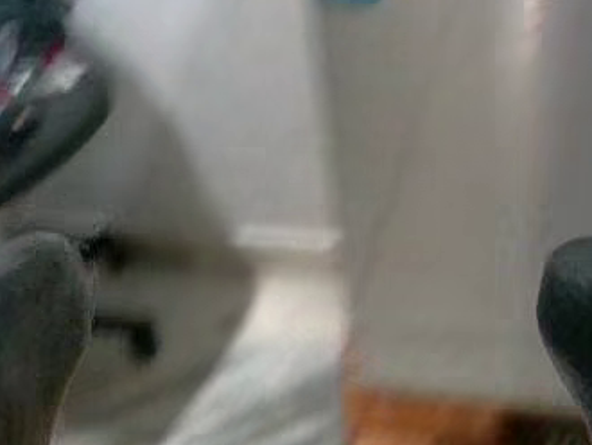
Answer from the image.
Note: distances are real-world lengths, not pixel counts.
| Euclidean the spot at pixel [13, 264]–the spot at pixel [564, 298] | 0.07 metres |
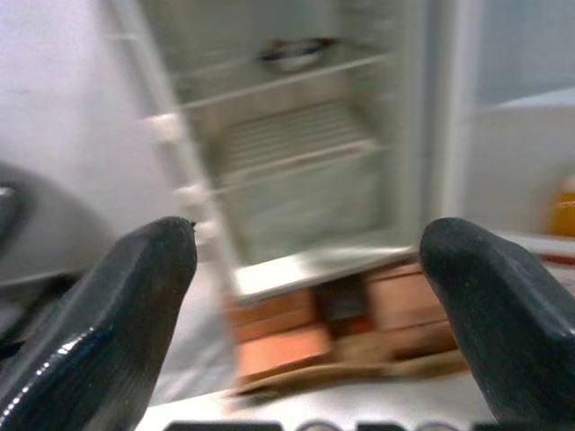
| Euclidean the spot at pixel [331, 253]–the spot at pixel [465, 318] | 0.78 metres |
